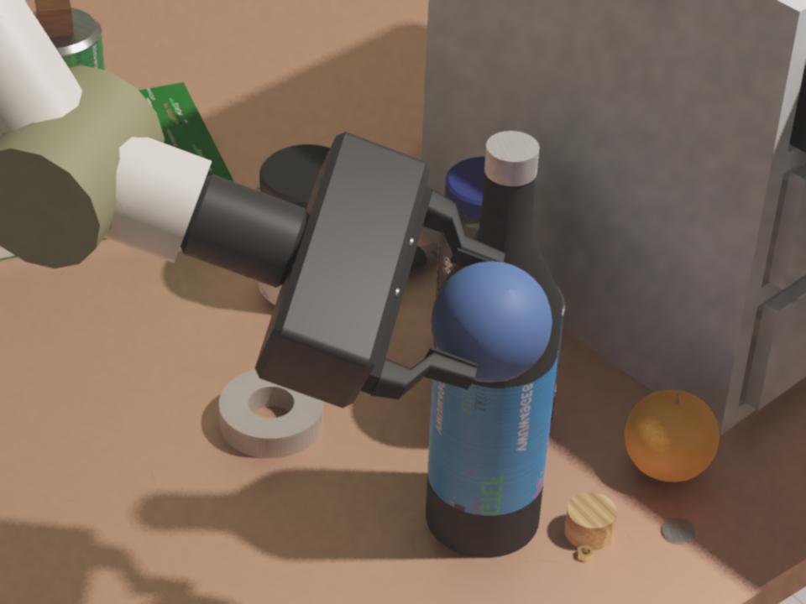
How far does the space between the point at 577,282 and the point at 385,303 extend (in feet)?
1.354

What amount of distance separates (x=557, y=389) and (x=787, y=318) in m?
0.176

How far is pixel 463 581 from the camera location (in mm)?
1246

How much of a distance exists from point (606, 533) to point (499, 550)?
7.1cm

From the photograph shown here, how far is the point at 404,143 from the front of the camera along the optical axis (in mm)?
1613

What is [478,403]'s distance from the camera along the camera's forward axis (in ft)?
3.857

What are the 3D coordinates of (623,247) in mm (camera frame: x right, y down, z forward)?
(153, -38, 1346)

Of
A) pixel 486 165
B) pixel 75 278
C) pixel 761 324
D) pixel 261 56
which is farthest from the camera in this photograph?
pixel 261 56

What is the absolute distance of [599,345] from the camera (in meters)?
1.414

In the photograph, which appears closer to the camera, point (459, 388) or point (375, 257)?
point (375, 257)

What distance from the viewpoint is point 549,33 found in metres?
1.307

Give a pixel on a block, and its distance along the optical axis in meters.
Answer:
[54,18], 1.441 meters

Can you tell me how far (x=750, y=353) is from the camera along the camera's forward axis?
1.335m

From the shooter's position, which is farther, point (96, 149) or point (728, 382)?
point (728, 382)

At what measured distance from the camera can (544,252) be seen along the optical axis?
4.640 feet

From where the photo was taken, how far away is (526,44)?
4.359 feet

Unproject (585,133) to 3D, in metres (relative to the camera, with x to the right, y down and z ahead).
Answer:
(0.124, -0.115, 1.324)

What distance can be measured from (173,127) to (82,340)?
0.798 ft
